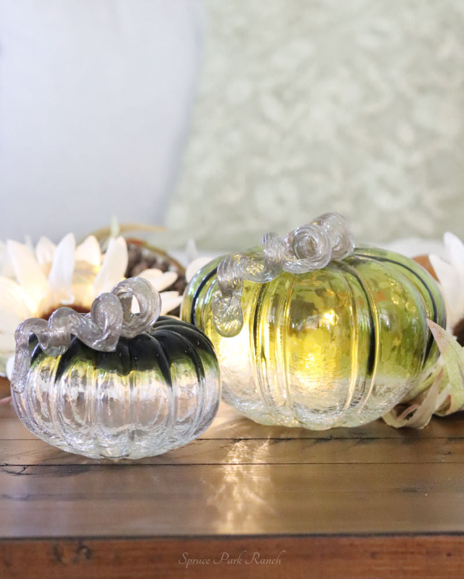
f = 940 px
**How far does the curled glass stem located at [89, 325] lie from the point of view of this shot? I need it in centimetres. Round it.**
roughly 49 centimetres

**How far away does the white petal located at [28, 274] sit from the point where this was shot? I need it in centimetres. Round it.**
roughly 64 centimetres

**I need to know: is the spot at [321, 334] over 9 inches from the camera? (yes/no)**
yes

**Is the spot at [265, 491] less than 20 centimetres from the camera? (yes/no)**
no

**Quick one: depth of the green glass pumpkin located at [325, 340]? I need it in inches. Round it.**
roughly 21 inches

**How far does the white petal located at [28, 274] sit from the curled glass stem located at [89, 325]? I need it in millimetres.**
roughly 163 millimetres

